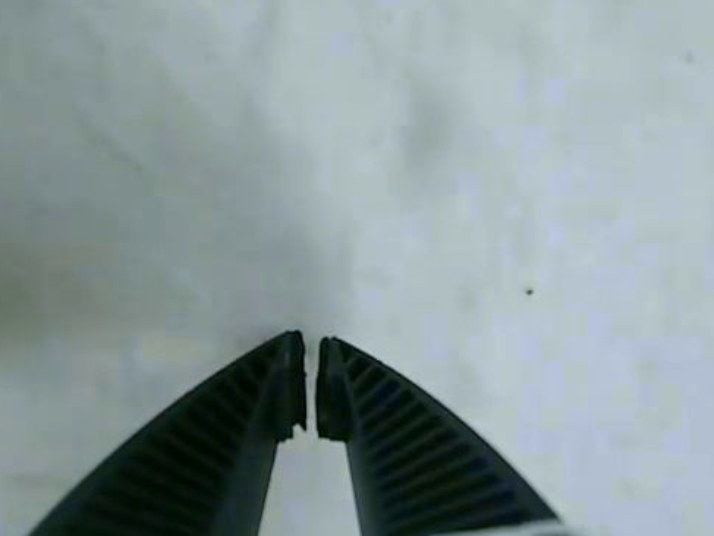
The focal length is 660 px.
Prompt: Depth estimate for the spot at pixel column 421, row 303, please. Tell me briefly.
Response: Maybe 13.2 cm.

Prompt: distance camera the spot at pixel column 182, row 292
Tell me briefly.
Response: Approximately 13.1 cm.

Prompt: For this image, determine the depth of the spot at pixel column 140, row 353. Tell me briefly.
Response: Roughly 13.7 cm.

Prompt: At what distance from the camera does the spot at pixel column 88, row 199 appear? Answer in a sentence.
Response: It's 12.5 cm away.

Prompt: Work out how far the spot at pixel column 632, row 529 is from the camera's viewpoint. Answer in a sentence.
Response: The depth is 14.8 cm.

